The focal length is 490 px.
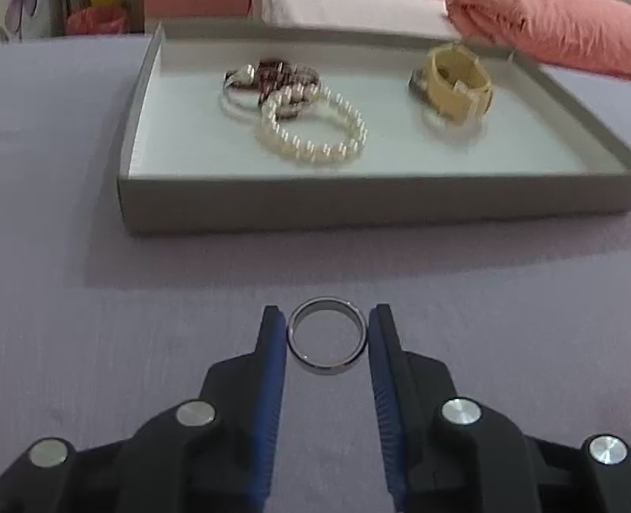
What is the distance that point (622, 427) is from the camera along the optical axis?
6.95 inches

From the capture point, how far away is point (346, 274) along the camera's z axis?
0.749ft

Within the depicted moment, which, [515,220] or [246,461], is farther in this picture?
[515,220]

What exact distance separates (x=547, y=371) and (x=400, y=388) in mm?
146

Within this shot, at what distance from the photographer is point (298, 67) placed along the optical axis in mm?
372

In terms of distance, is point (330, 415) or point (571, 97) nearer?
point (330, 415)

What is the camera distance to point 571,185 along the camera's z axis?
0.255m

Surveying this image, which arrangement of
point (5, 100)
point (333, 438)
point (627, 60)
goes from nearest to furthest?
point (333, 438)
point (5, 100)
point (627, 60)

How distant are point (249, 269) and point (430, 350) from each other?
89 mm

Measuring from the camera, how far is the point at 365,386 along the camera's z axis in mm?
187

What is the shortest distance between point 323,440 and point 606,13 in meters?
1.511

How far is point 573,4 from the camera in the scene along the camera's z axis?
1141 mm

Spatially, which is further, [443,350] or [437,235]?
[437,235]

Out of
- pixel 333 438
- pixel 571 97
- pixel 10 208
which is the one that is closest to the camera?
pixel 333 438

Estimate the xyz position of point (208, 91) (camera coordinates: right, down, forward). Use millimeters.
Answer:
(-79, -119, 335)

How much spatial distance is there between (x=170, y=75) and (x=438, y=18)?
143.8 centimetres

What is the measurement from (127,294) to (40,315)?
0.042 metres

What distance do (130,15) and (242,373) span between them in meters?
2.098

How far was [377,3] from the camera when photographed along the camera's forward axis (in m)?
1.521

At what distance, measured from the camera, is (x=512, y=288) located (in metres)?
0.233

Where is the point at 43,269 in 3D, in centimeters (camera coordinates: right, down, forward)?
(-12.8, 0.9, 20.5)

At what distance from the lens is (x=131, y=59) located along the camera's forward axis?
369mm

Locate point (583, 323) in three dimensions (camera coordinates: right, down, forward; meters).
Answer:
(0.135, 0.037, 0.220)
